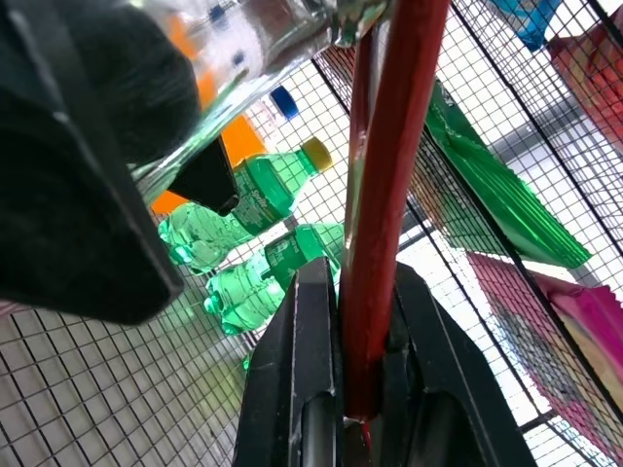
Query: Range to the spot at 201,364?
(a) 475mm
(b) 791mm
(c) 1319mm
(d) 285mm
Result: (d) 285mm
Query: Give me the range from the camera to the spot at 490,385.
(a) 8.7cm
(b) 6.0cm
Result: (b) 6.0cm
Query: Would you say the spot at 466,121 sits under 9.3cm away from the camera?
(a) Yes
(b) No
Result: (b) No
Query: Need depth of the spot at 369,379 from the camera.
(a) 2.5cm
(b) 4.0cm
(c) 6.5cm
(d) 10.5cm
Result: (c) 6.5cm
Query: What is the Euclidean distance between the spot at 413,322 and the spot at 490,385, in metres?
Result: 0.015m.
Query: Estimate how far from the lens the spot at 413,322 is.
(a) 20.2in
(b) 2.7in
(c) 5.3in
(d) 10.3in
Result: (b) 2.7in
